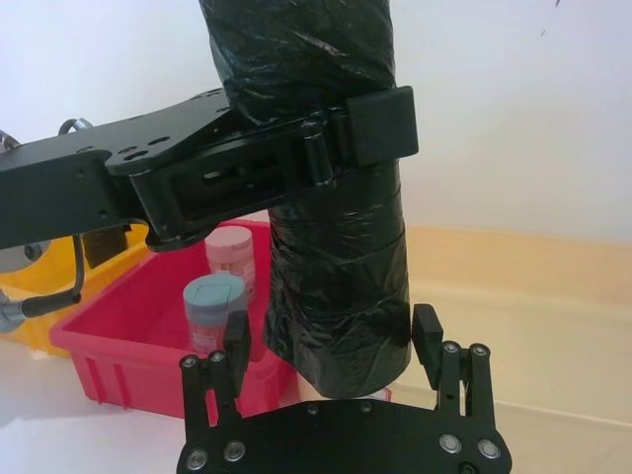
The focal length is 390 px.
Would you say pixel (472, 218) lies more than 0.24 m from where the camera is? Yes.
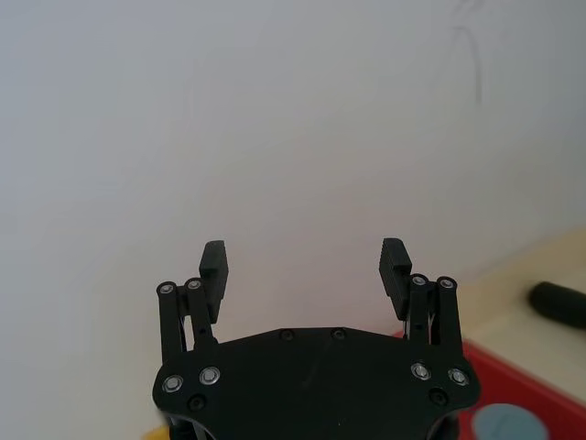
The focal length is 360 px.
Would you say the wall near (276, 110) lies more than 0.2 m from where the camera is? Yes.
